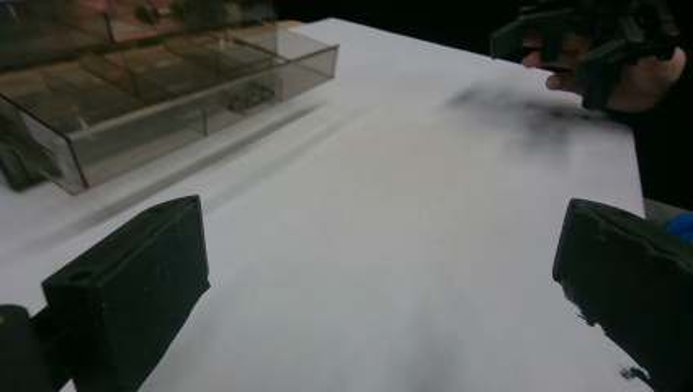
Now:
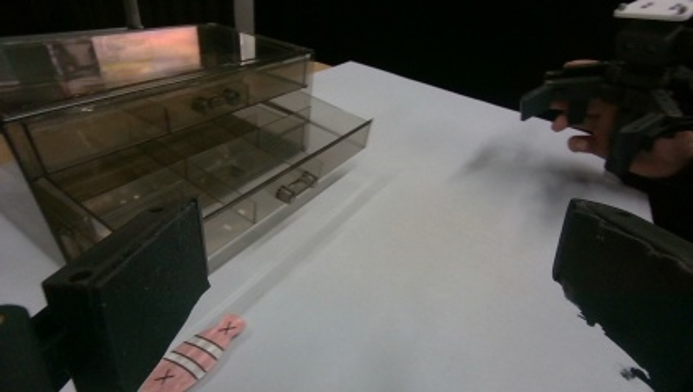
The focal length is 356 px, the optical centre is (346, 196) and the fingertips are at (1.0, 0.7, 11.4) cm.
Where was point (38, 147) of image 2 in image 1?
out of view
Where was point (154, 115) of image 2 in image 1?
[90, 17]
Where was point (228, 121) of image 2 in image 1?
[183, 40]
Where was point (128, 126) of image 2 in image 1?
[59, 25]
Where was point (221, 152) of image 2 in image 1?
[175, 72]
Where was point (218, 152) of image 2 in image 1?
[173, 74]
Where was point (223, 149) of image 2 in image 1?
[178, 71]
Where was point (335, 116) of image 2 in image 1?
[301, 44]
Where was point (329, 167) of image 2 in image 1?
[291, 91]
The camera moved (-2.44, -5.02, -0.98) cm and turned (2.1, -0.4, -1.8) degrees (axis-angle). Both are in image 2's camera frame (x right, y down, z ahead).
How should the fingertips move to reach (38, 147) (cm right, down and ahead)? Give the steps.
Match in image 1: out of view, so can't triangulate
Depth ~ 17.3 cm
Right of the camera ~ -15.2 cm
Down from the camera ~ -2.4 cm
From the fingertips = (right, down, depth) - fingertips = (-15.2, -2.4, 17.3) - (1.0, 0.7, 11.4) = (-16.2, -3.1, 5.9) cm
Between the fingers? no
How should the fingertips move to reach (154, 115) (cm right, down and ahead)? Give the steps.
Match in image 1: (90, 17)
Lens distortion: small
With the camera's turn undone = (90, 17) rotated by (-2.1, 0.4, 1.8) degrees = (104, 26)
Disparity in y = 26 - 115 = -89 px
Pixels from centre = 26 - 196 = -170 px
Depth = (focal length * move down - pixels from centre * move ahead) / disparity = (356 * (-5.02) - (-170) * (-0.98)) / (-89) = (-1787.12 - 166.6) / (-89) = -1953.72 / (-89) = 22.0 cm
Right of the camera ~ -12.0 cm
Down from the camera ~ -5.1 cm
From the fingertips = (right, down, depth) - fingertips = (-12.0, -5.1, 22.0) - (1.0, 0.7, 11.4) = (-13.0, -5.8, 10.6) cm
Between the fingers? no
